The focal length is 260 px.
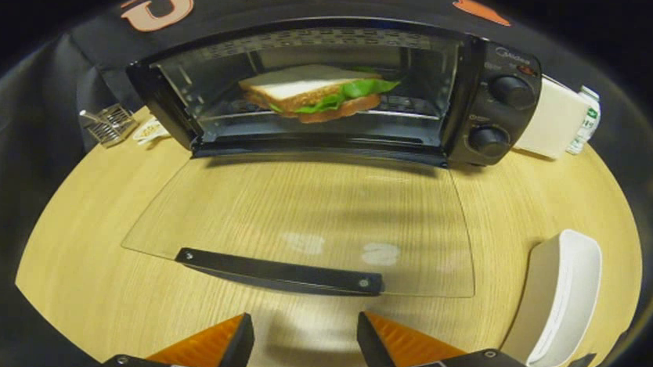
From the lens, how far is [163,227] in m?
0.241

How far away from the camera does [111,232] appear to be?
251 millimetres

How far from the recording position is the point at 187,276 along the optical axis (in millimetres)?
192

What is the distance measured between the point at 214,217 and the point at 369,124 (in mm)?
196

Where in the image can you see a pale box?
(558, 124)

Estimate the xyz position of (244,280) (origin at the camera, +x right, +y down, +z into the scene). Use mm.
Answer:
(-66, 88, 185)

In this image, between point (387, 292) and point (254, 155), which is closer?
point (387, 292)

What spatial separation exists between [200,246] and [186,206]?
0.070 meters

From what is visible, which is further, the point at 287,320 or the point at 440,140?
the point at 440,140

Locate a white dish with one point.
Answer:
[566,296]

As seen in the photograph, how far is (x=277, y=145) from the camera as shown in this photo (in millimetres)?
277

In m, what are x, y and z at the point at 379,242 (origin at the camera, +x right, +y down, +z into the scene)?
(0.044, 0.053, 0.201)

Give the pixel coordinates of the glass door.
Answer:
[312, 214]

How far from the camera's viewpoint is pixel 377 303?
164mm

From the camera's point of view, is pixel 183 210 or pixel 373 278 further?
pixel 183 210

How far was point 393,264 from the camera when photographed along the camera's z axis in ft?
0.608

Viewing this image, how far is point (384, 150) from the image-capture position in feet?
0.827

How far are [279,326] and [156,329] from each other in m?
0.120

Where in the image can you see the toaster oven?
[335, 89]

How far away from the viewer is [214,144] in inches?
11.50

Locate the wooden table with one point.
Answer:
(92, 269)
